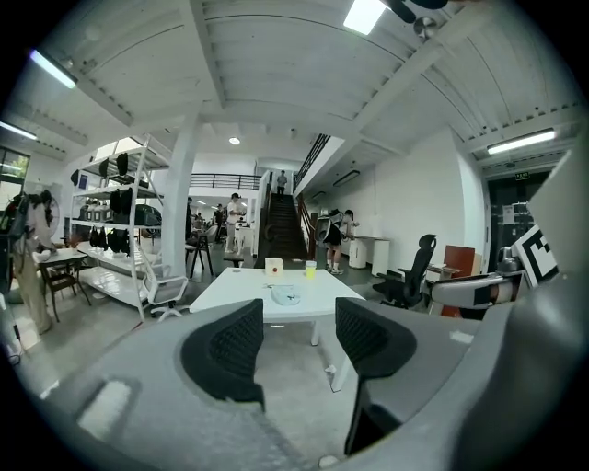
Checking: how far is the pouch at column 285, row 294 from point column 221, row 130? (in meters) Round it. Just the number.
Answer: 8.1
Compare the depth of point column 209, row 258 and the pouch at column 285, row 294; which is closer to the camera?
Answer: pouch at column 285, row 294
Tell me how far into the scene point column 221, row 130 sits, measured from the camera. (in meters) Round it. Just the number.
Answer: 5.4
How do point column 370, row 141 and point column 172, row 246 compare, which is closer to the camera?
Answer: point column 172, row 246
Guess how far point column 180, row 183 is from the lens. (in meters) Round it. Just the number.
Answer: 1.4
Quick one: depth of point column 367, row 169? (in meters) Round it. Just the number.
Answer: 3.3
